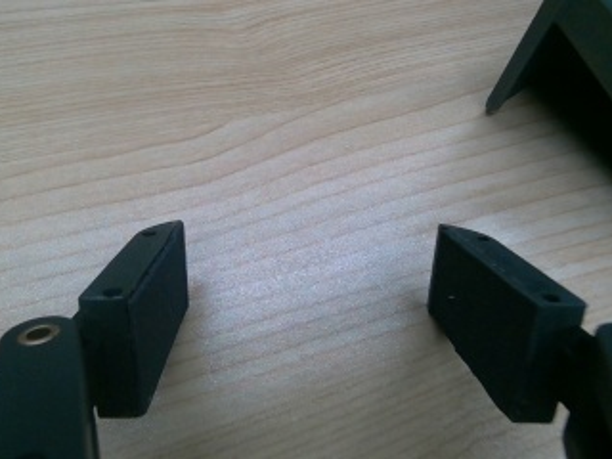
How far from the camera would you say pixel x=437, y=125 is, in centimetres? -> 14.5 centimetres
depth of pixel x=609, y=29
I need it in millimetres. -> 111 millimetres
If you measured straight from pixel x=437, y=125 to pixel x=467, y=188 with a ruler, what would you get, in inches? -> 1.0 inches
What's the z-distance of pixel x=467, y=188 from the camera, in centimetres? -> 13.4 centimetres
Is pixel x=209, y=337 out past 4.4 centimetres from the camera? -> Yes
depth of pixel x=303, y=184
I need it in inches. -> 5.1 inches
